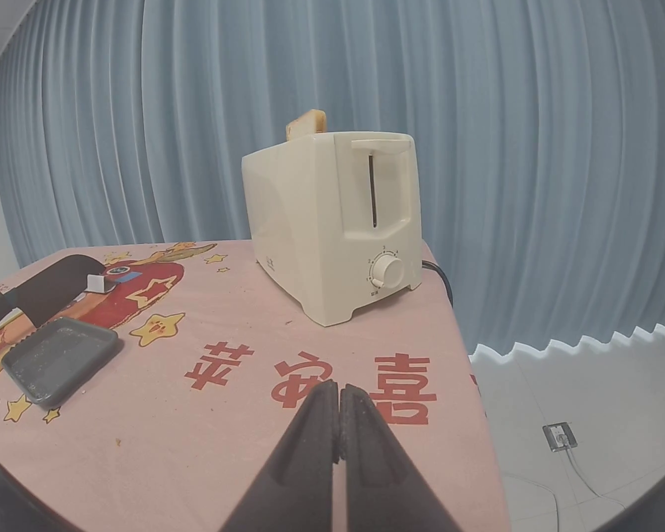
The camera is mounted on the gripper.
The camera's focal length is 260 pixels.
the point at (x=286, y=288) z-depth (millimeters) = 270
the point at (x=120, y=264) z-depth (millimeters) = 450
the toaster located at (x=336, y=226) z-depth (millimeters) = 198
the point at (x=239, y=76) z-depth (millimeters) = 803
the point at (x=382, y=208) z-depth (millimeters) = 219
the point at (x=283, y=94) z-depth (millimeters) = 806
